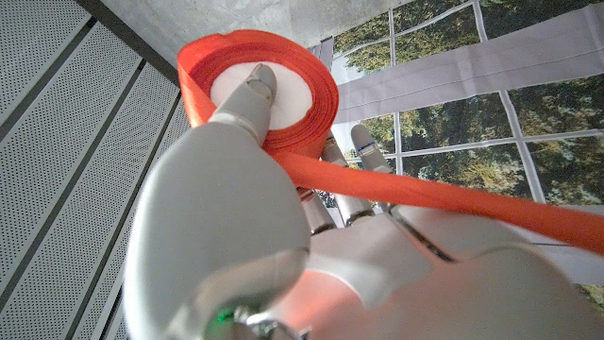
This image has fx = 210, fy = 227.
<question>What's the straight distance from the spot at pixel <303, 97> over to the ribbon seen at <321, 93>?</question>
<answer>0.5 in</answer>
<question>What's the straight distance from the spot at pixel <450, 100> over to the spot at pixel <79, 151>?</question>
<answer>48.0 in</answer>
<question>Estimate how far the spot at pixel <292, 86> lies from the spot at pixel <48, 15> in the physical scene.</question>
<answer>47.2 in</answer>
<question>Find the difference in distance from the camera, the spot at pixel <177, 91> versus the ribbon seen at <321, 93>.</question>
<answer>40.9 in</answer>
